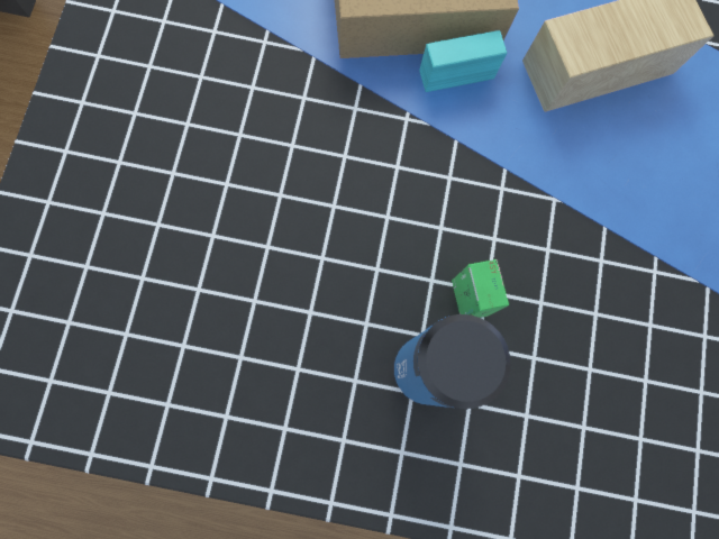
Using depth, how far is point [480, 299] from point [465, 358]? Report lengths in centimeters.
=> 9.2 centimetres
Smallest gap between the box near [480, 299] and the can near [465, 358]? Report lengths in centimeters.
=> 2.2 centimetres
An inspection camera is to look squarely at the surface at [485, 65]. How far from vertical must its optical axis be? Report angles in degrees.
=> 90 degrees
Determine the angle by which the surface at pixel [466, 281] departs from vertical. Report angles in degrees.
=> 1 degree
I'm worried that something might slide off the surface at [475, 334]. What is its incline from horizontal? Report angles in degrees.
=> 0 degrees
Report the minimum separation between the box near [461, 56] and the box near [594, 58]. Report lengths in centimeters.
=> 3.0 centimetres
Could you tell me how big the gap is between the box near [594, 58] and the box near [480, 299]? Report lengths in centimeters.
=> 16.1 centimetres
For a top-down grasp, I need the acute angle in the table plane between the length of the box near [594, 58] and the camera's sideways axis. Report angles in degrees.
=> 19 degrees
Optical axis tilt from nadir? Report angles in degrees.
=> 13 degrees
